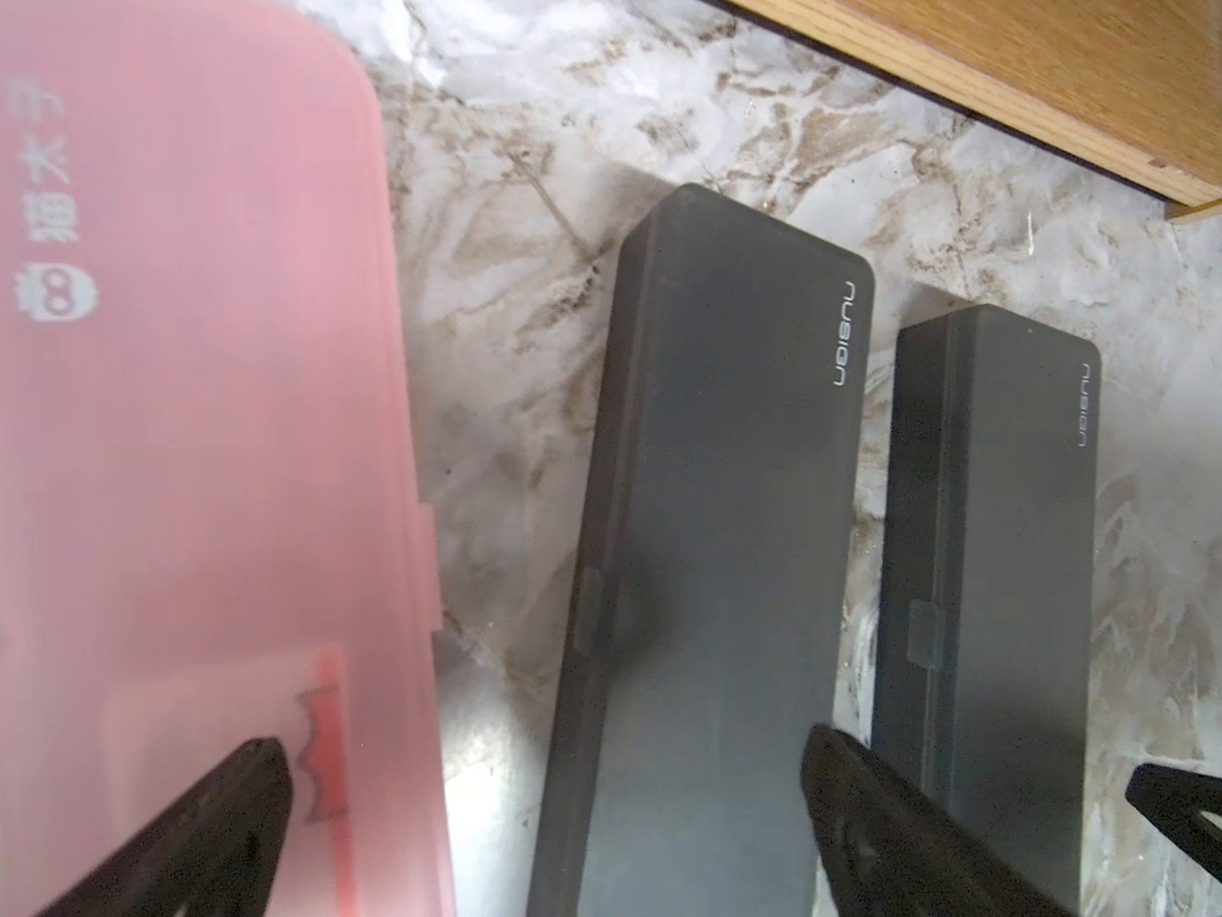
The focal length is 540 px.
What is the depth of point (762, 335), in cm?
13.3
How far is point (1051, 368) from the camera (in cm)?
17.7
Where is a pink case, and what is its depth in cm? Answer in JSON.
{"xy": [197, 576], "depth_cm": 9.5}
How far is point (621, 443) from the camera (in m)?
0.125
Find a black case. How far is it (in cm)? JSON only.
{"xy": [994, 416], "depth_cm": 16.7}
